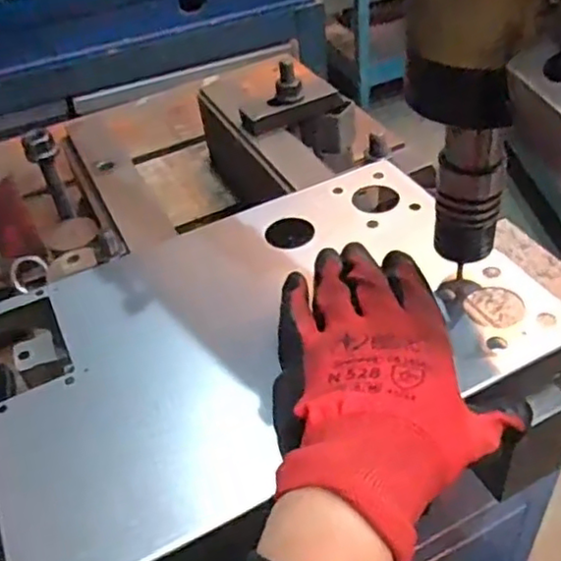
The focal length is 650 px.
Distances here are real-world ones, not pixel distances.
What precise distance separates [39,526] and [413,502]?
0.167 metres

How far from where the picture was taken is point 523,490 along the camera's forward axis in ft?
2.274

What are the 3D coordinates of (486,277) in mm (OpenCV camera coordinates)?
(120, -2, 373)

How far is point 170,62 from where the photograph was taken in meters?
1.258

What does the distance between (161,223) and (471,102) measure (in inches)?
12.04

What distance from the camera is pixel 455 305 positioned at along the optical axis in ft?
1.186

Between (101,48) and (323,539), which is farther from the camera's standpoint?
(101,48)

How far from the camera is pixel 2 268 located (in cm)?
60.9

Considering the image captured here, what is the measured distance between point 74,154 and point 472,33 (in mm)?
471

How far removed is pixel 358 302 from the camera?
33.3 cm

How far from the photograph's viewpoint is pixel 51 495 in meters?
0.302

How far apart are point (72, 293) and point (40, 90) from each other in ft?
3.078

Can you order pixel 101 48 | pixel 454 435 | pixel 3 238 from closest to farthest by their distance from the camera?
pixel 454 435
pixel 3 238
pixel 101 48

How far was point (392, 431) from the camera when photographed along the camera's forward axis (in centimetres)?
25.8

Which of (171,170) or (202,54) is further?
(202,54)

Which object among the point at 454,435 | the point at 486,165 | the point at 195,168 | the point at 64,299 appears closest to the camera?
the point at 454,435

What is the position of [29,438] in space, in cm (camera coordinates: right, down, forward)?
(-12.4, 7.9, 32.3)

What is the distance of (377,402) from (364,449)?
0.079 ft

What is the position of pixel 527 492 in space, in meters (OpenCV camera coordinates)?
(0.271, 0.233, 0.693)

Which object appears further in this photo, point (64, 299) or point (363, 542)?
point (64, 299)

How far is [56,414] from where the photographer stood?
33.6 centimetres

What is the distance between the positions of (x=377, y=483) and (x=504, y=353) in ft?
0.430

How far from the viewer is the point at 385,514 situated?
0.238 metres
